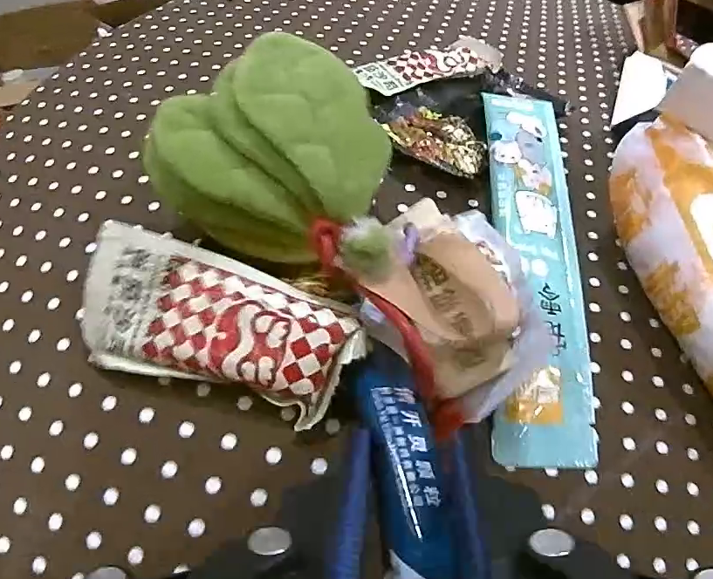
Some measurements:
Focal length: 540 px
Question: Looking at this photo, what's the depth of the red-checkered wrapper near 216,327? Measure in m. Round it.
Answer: About 0.13 m

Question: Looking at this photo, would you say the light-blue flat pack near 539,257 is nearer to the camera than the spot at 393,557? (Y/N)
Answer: N

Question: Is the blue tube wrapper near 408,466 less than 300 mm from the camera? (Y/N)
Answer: Y

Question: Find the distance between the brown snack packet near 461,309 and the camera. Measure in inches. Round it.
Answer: About 5 in

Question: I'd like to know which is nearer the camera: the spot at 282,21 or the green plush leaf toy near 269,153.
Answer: The green plush leaf toy near 269,153

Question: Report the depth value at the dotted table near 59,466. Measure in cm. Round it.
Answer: About 12 cm

